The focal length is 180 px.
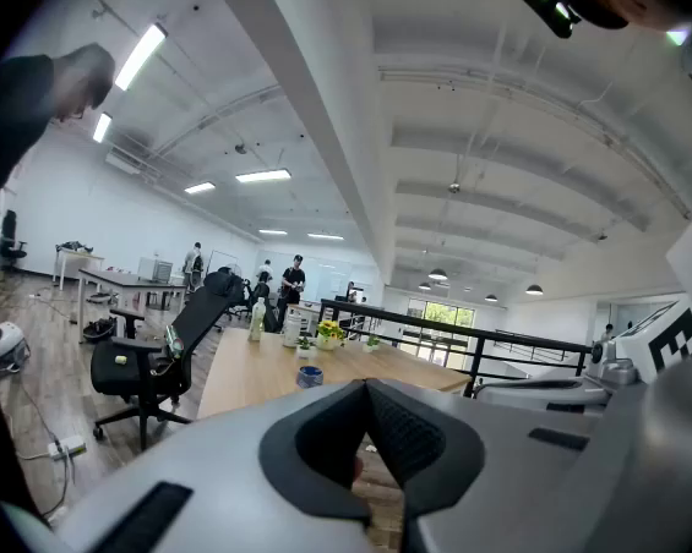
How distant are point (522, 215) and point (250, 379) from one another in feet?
16.704

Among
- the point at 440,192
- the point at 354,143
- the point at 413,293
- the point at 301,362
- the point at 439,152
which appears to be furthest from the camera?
the point at 413,293

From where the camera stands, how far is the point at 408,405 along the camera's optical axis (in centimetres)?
6.8

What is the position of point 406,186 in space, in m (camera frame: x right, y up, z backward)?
(1.238, 1.933, -3.622)

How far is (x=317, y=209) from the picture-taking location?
210.43 inches

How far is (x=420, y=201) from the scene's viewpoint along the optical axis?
152.25 inches

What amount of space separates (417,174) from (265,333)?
369.5 centimetres

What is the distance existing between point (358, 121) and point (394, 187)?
250.1 cm

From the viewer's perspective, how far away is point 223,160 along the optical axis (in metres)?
3.554

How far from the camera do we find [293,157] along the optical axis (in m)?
3.393

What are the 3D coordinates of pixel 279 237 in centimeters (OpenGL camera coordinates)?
(-233.8, 137.5, -639.0)

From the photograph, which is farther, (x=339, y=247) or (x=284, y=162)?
(x=339, y=247)

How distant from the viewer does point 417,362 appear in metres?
1.037

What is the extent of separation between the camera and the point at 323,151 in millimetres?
1353

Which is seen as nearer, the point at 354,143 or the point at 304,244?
the point at 354,143

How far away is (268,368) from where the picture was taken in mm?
598

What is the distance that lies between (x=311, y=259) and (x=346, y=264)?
1.152 meters

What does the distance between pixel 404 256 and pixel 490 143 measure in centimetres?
411.4

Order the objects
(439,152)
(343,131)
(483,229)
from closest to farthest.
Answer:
(343,131) < (439,152) < (483,229)

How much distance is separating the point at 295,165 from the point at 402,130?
2282mm

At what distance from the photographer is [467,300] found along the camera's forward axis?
5343 millimetres

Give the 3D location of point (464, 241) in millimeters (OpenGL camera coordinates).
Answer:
(3443, 1078, -4762)

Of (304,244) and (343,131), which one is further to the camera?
(304,244)
